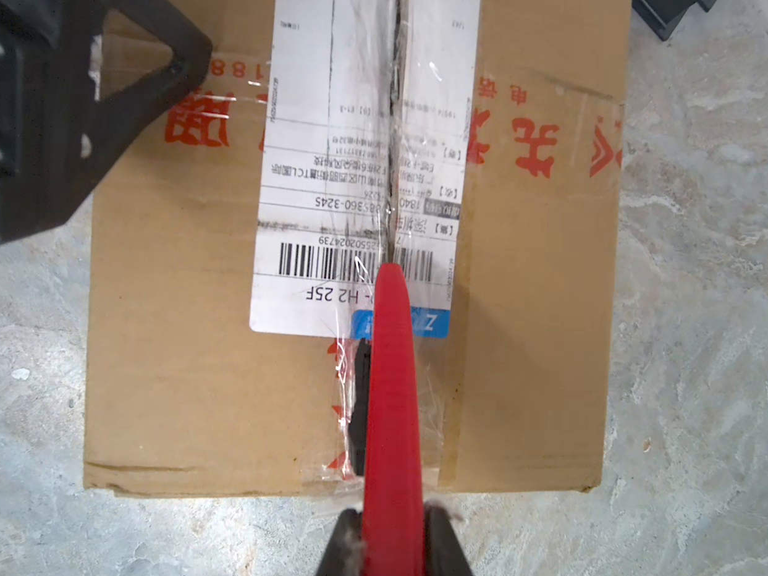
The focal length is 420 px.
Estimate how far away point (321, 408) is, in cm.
15.6
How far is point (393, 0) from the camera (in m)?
0.16
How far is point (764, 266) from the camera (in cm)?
35.7
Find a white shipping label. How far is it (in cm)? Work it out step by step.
Pixel: (325, 160)
Opposite edges: (264, 141), (464, 157)
Apparent size = sqrt((464 - 264)^2 + (157 - 141)^2) = 201 px
Actual size: about 7.6 cm
Depth = focal length * actual size / apparent size = 420 * 7.6 / 201 = 15.9 cm
